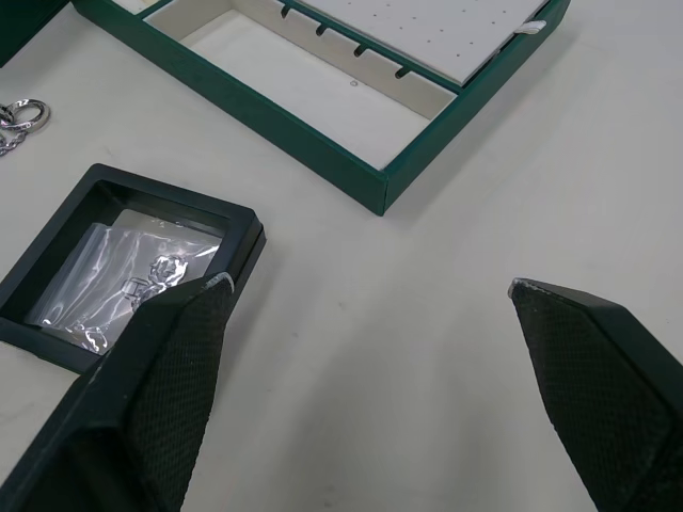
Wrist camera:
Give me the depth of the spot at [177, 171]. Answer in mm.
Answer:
171 mm, roughly.
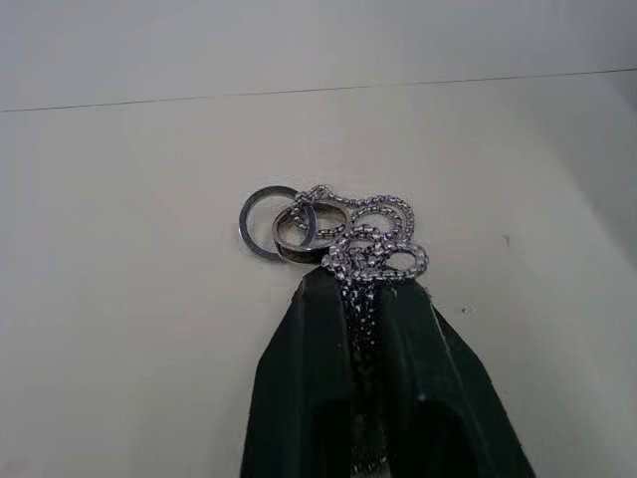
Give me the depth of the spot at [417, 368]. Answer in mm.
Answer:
62 mm, roughly.
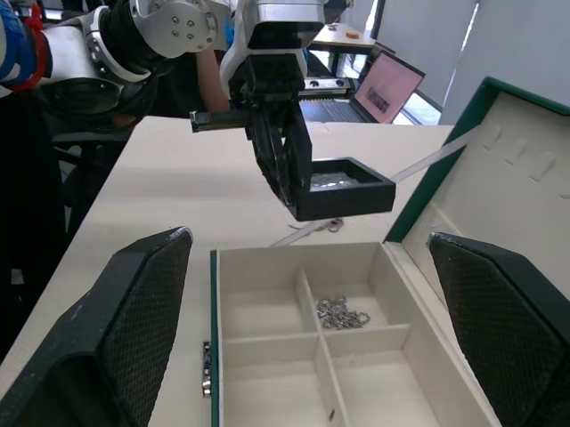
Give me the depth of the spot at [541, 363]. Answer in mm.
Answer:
61 mm, roughly.
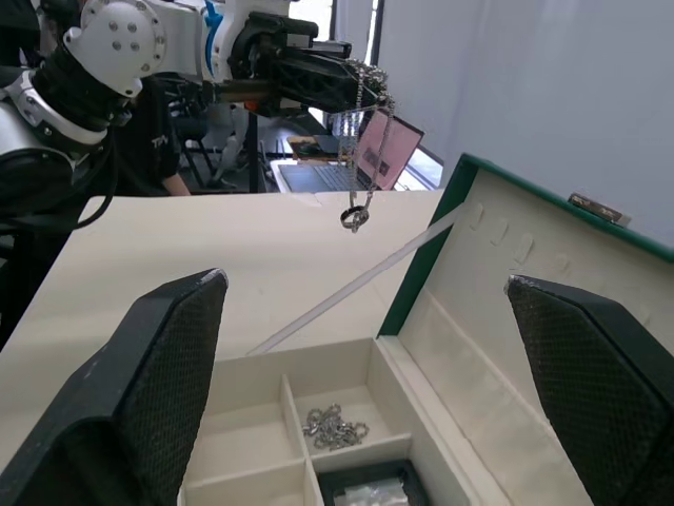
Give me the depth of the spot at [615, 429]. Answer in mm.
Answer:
66 mm, roughly.
